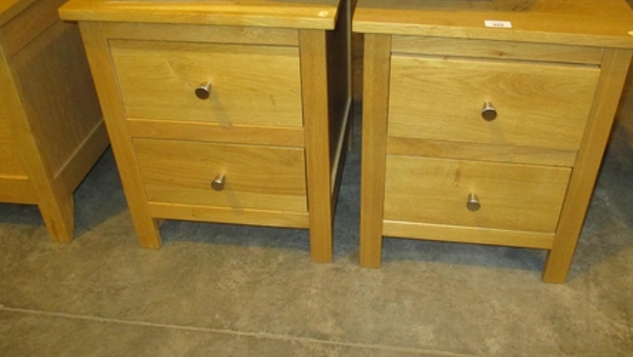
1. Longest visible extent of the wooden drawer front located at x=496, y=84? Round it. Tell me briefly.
32 centimetres end to end.
